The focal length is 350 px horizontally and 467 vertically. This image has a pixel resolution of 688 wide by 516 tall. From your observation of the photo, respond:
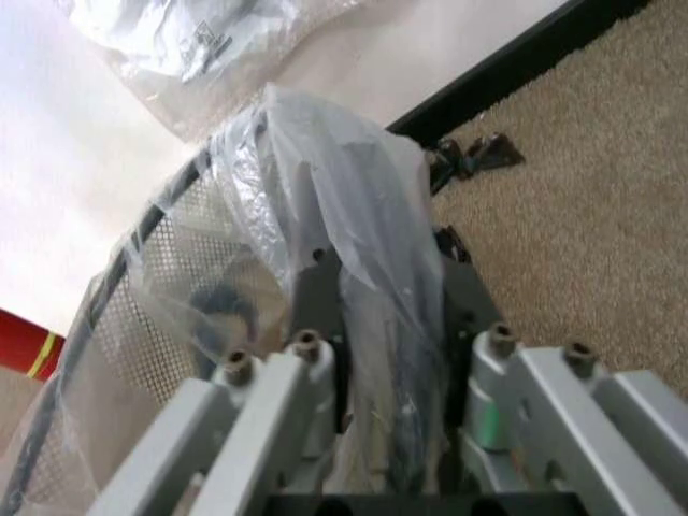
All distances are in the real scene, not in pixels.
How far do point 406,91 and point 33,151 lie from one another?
49.7 cm

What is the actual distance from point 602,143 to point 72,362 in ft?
1.495

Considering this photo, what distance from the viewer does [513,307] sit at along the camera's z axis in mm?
340

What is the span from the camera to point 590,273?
31.2 cm

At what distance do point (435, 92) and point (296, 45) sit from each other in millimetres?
181

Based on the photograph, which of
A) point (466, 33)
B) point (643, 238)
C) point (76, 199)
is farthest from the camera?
point (76, 199)

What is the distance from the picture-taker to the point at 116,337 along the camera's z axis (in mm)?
190

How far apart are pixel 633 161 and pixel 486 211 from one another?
13.3 centimetres

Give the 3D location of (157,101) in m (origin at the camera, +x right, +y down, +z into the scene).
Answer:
(-0.188, -0.121, 0.355)

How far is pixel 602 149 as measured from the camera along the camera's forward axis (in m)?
0.345

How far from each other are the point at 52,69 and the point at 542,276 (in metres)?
0.557

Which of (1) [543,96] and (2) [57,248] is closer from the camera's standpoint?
(1) [543,96]

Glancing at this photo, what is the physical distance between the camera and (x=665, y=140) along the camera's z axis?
0.317 metres

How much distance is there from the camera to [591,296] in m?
0.305

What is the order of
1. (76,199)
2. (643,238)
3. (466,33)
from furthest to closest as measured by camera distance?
(76,199), (466,33), (643,238)

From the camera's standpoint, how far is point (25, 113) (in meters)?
0.430

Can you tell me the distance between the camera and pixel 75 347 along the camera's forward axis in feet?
0.619

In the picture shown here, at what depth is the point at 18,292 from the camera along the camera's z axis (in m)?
0.657

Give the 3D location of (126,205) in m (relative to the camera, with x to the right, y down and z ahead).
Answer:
(-0.327, -0.062, 0.528)

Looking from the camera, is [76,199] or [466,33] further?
[76,199]

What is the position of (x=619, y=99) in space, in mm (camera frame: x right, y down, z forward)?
(284, -123, 352)

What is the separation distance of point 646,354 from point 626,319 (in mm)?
24

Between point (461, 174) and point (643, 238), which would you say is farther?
point (461, 174)
